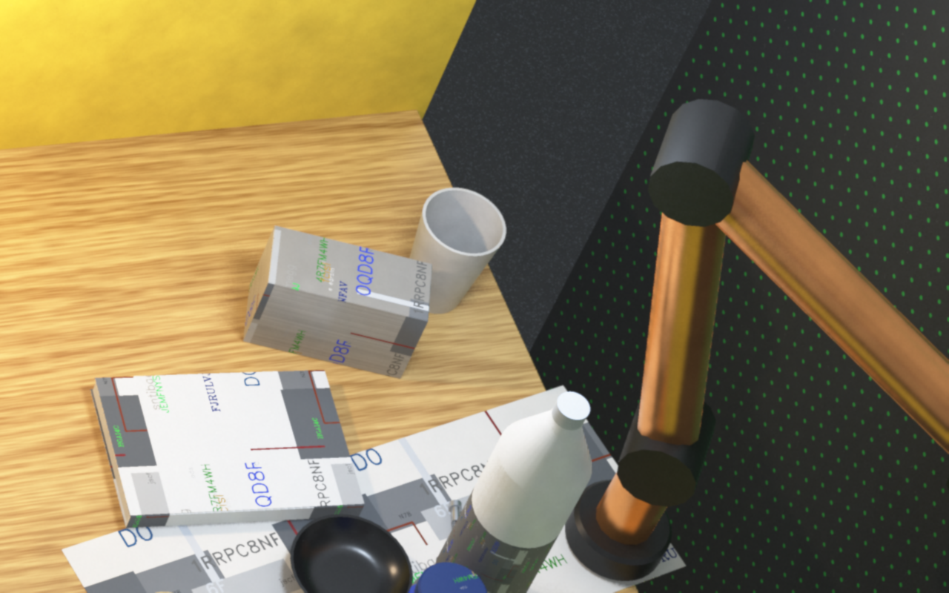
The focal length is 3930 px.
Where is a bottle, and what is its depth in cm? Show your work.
Pixel: (523, 497)
Edges: (484, 466), (570, 514)
Size in pixels = sqrt((570 - 484)**2 + (514 - 466)**2) = 98 px
Real size ~ 8.7 cm
Distance from the camera = focal length * real size / size in pixels = 3930 * 8.7 / 98 = 348.9 cm
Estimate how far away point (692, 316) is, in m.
3.484
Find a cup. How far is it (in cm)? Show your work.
Pixel: (456, 242)
Edges: (418, 226), (480, 272)
Size in pixels = sqrt((480 - 418)**2 + (272 - 226)**2) = 77 px
Real size ~ 7.6 cm
Distance from the camera = focal length * real size / size in pixels = 3930 * 7.6 / 77 = 387.9 cm
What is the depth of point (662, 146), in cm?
338.2
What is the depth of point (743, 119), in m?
3.391
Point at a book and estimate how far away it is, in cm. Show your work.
Pixel: (225, 448)
Edges: (107, 453), (344, 441)
Size in pixels = sqrt((344 - 107)**2 + (453 - 441)**2) = 237 px
Real size ~ 23.1 cm
Distance from the camera = focal length * real size / size in pixels = 3930 * 23.1 / 237 = 383.1 cm
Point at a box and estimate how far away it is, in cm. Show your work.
Pixel: (338, 302)
Edges: (250, 281), (426, 323)
Size in pixels = sqrt((426 - 250)**2 + (323 - 281)**2) = 181 px
Real size ~ 18.0 cm
Distance from the camera = focal length * real size / size in pixels = 3930 * 18.0 / 181 = 390.8 cm
